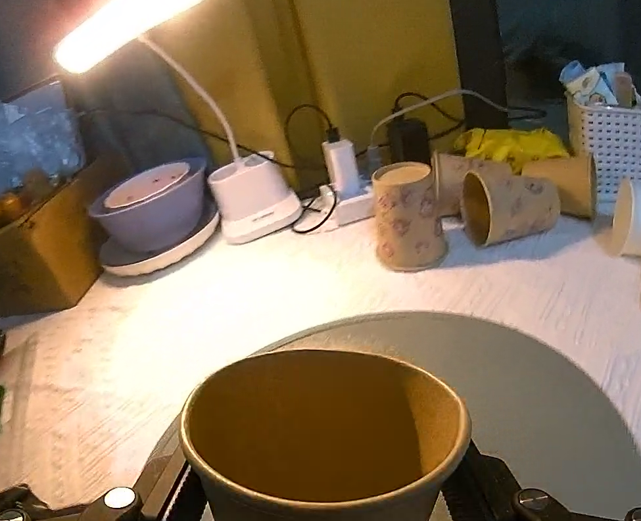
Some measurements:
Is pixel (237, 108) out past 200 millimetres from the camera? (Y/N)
Y
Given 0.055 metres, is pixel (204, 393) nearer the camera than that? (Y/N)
N
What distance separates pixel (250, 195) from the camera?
50.2 centimetres
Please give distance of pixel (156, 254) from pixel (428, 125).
37.3 centimetres
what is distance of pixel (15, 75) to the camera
46.6 centimetres
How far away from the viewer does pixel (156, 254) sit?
47.2 centimetres
